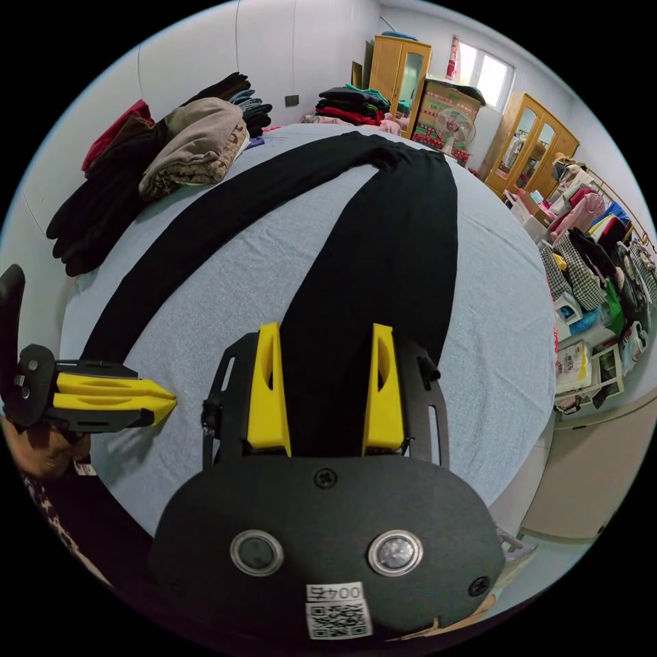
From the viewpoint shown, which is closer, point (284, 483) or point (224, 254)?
point (284, 483)

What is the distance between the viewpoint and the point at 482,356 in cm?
16.0

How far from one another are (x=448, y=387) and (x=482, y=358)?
53 mm

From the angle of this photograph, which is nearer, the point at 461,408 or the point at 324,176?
the point at 461,408

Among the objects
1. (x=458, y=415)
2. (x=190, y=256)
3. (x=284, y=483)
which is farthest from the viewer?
(x=190, y=256)

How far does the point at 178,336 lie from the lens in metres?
0.182

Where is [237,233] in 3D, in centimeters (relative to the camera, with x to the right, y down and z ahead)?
(-13.0, -14.2, 23.1)

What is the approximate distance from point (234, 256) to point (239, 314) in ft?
0.280

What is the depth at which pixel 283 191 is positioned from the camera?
244 mm

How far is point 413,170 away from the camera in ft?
0.851

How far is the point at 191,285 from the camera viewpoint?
8.09 inches

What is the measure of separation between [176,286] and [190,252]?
0.051 meters

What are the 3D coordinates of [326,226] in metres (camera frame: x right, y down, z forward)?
(-0.003, -0.140, 0.227)

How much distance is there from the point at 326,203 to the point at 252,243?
0.123m

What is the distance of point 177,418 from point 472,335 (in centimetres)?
32.5

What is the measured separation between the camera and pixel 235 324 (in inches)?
7.51

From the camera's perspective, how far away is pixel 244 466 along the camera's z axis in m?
0.047

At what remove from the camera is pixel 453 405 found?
0.149m

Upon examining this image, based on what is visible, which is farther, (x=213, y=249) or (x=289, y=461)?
(x=213, y=249)

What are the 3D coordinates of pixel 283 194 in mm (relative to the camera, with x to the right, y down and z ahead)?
(-69, -216, 245)

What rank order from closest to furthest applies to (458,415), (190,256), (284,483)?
(284,483) < (458,415) < (190,256)

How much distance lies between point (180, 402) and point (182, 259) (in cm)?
18.7

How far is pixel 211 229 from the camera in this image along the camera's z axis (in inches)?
8.66
